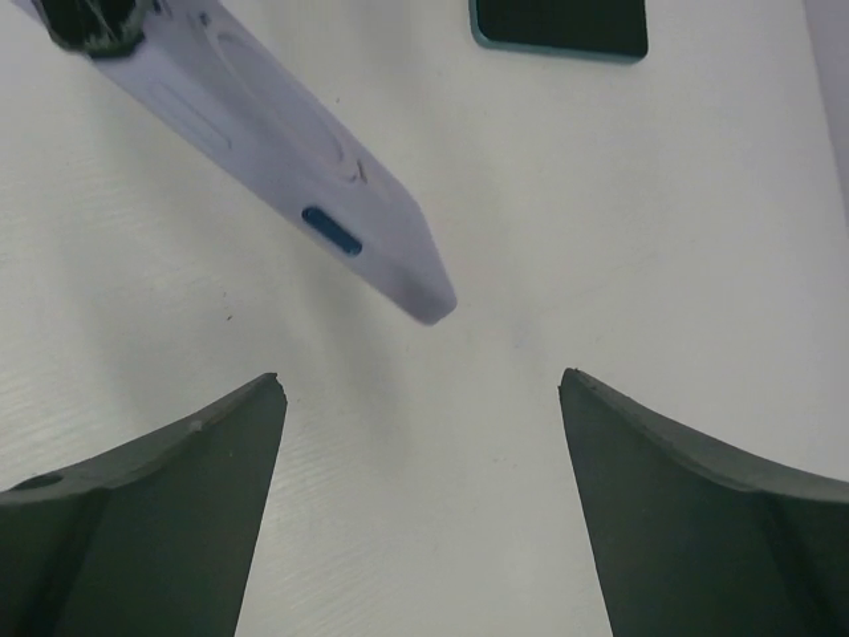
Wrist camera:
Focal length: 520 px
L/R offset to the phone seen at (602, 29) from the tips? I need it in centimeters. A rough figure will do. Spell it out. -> right: thirteen centimetres
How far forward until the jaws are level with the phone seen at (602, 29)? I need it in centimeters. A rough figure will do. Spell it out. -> thirty-two centimetres
